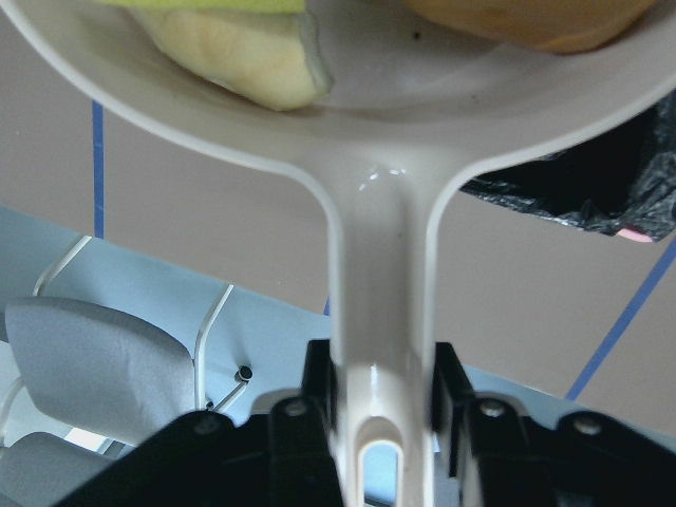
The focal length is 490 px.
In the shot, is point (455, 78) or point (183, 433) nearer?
point (183, 433)

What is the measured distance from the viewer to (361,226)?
0.447ft

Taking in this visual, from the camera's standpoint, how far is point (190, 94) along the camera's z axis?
14.7 cm

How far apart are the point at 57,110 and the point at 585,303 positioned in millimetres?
472

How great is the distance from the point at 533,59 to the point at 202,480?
0.16 metres

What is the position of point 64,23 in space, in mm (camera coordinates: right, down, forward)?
(-74, -61, 130)

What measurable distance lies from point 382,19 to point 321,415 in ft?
0.44

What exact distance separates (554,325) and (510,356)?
0.05m

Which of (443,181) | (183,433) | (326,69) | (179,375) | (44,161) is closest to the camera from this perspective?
(183,433)

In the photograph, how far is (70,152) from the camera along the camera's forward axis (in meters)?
0.44

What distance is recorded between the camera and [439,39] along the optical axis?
17.1 centimetres

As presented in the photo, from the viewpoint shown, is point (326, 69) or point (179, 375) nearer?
point (326, 69)

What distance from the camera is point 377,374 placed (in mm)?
141

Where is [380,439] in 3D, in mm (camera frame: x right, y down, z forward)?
(11, 53, 139)

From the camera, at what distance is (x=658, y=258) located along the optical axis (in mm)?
362

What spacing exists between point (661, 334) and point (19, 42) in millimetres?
576

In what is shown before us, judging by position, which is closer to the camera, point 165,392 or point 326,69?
point 326,69

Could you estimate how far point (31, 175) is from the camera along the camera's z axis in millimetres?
457

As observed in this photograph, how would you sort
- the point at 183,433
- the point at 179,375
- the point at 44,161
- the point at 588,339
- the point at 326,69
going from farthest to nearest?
the point at 179,375 → the point at 44,161 → the point at 588,339 → the point at 326,69 → the point at 183,433

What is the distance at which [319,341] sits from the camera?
0.481ft

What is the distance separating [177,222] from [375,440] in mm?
351

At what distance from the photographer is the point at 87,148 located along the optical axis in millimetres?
432

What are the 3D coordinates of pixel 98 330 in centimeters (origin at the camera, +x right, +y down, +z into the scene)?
(-49.3, 15.7, 98.6)
